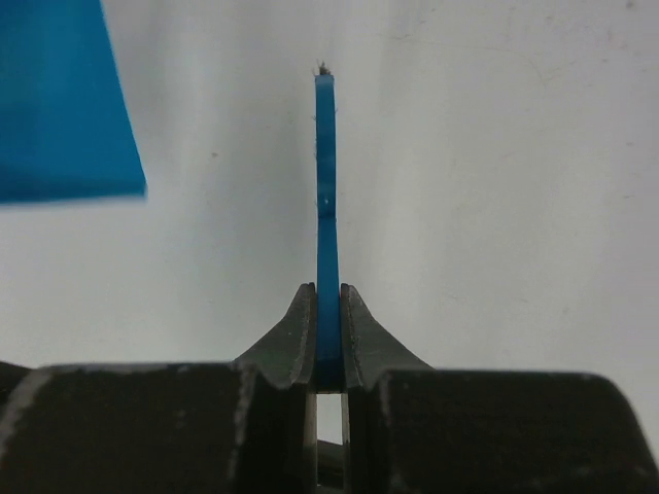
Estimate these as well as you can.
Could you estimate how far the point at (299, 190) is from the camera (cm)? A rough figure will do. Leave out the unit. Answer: 38
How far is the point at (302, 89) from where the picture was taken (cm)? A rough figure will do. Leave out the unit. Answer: 38
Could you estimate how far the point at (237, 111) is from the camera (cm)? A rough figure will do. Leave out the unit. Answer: 38
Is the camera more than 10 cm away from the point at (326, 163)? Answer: yes
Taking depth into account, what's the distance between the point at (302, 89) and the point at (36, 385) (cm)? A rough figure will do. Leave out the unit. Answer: 38
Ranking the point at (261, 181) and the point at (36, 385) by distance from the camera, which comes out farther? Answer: point at (261, 181)
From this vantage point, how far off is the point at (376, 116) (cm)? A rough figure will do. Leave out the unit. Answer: 38
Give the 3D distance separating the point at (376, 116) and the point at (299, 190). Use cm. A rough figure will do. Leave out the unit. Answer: 10
